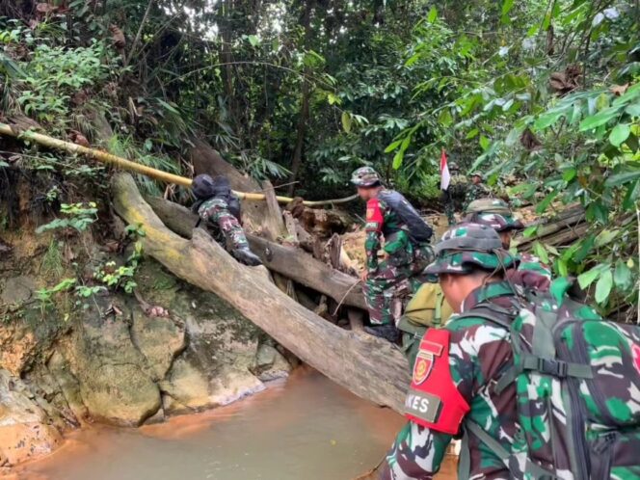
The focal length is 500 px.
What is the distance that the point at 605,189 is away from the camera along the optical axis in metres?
2.08

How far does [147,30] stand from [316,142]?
11.4 ft

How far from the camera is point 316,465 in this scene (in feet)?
13.5

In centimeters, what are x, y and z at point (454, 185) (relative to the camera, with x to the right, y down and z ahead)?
(286, -116, 1059)

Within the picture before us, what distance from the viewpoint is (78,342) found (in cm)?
530

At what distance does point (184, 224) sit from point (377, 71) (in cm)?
424

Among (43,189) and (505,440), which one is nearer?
(505,440)

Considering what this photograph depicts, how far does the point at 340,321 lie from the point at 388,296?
53.9 inches

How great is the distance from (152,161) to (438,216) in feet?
18.4

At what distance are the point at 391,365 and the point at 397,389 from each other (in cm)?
18

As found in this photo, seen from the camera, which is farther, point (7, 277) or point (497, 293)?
point (7, 277)

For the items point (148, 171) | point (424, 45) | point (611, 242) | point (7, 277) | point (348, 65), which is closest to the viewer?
point (611, 242)

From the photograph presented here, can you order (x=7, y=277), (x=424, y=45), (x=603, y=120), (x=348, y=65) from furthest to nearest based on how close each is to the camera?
(x=348, y=65) > (x=7, y=277) > (x=424, y=45) > (x=603, y=120)

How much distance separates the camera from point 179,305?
20.0 feet

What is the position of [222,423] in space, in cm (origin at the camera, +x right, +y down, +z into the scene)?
(-95, 178, 482)

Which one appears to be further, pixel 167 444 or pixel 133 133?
pixel 133 133

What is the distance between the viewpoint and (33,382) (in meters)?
4.93

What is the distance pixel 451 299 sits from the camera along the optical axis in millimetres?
1772

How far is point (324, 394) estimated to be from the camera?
5.48 meters

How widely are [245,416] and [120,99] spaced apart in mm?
5282

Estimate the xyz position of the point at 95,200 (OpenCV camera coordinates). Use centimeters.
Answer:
(-286, -51, 634)

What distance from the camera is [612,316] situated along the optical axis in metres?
3.81

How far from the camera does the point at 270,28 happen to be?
28.6ft
